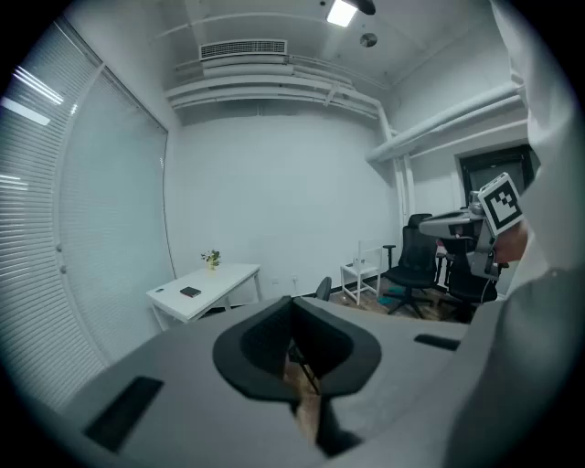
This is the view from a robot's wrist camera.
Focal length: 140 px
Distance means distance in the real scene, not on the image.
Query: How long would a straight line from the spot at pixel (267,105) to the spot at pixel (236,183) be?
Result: 1.28 metres
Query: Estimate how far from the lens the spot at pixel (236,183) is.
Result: It's roughly 1.59 metres from the lens.
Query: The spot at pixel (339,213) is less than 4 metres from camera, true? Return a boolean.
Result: true
